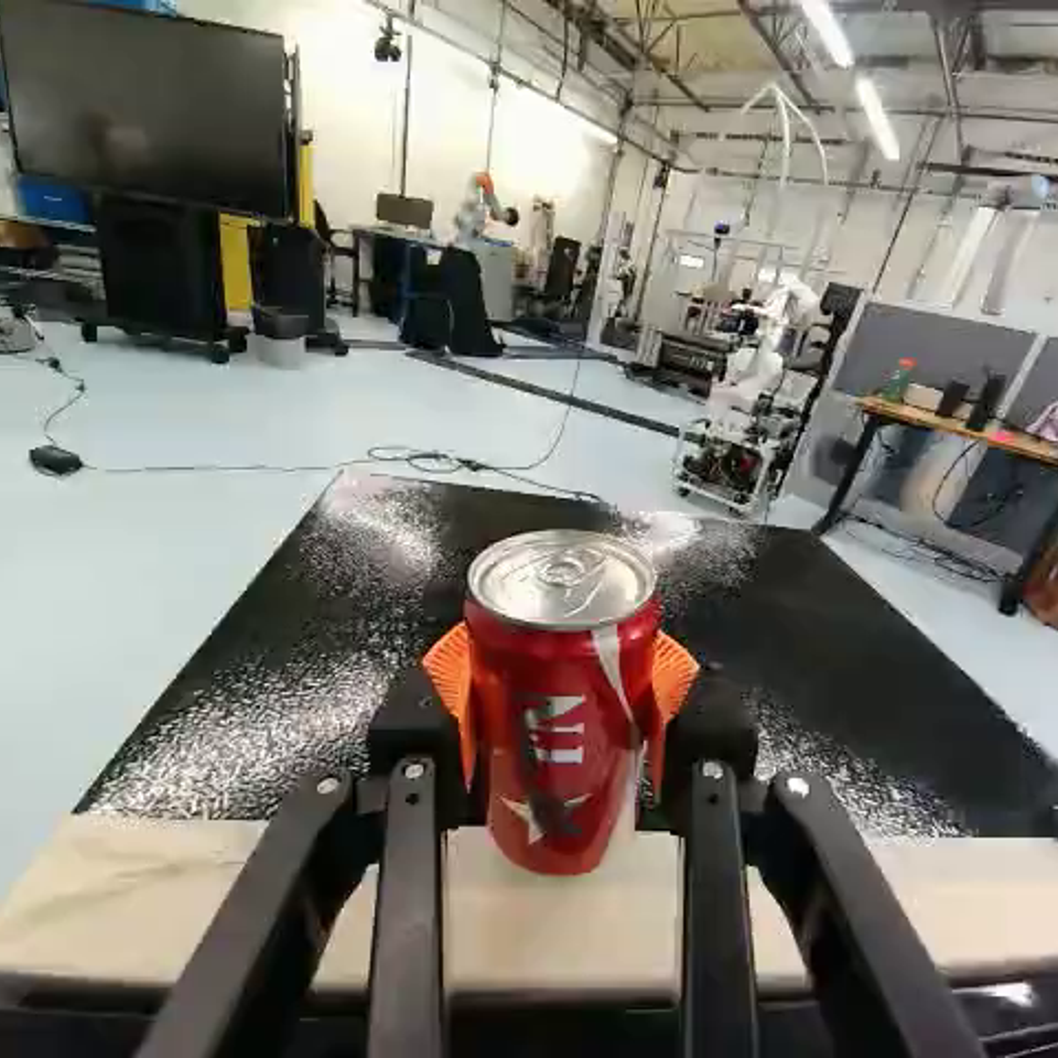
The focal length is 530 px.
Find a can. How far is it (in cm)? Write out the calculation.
Pixel: (554, 737)
Edges: (474, 703), (653, 703)
Span in pixels = 653 − 474 = 179 px
Real span ≈ 5.3 cm
Distance = focal length × real span / span in pixels = 530 × 5.3 / 179 = 15.7 cm
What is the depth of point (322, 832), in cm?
11.1
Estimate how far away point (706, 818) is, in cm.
11.5
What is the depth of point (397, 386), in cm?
396.8
